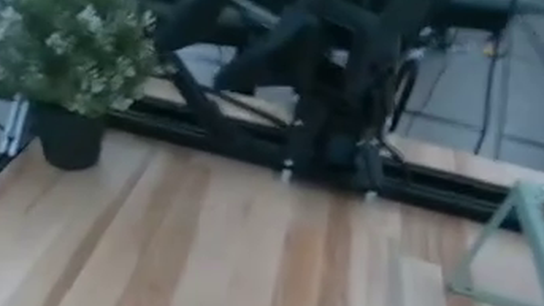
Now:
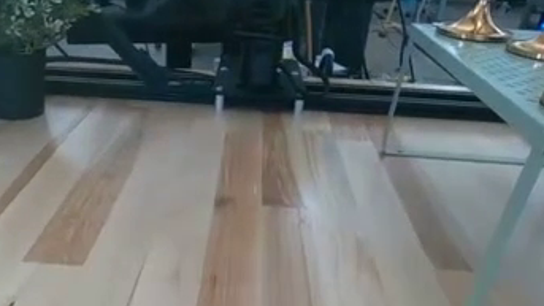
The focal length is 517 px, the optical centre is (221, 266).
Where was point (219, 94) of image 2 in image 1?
[288, 168]
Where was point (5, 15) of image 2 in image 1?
[71, 87]
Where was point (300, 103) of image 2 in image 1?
[373, 195]
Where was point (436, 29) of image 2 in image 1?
[542, 204]
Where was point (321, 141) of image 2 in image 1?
[385, 255]
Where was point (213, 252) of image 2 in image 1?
out of view
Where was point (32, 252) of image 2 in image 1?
out of view
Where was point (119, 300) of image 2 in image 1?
out of view
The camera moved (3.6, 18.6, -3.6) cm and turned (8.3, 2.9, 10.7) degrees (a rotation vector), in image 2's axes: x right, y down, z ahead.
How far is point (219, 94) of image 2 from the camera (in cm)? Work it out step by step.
Same point in image 1: (288, 168)
Lens distortion: small
Without the rotation = (288, 168) rotated by (-8.3, -2.9, -10.7) degrees = (249, 236)
Shift in y = 236 − 94 = 142 px
Pixels from centre = 236 − 266 = -30 px
Depth = (focal length × move down − pixels from centre × move ahead) / shift = (517 × 18.6 − (-30) × (-3.6)) / 142 = (9616.2 − 108) / 142 = 9508.2 / 142 = 67.0 cm
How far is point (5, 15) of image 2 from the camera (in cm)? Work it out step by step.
Same point in image 1: (71, 87)
Lens distortion: small
Without the rotation = (71, 87) rotated by (-8.3, -2.9, -10.7) degrees = (25, 197)
Shift in y = 197 − 15 = 182 px
Pixels from centre = 197 − 266 = -69 px
Depth = (focal length × move down − pixels from centre × move ahead) / shift = (517 × 18.6 − (-69) × (-3.6)) / 182 = (9616.2 − 248.4) / 182 = 9367.8 / 182 = 51.5 cm
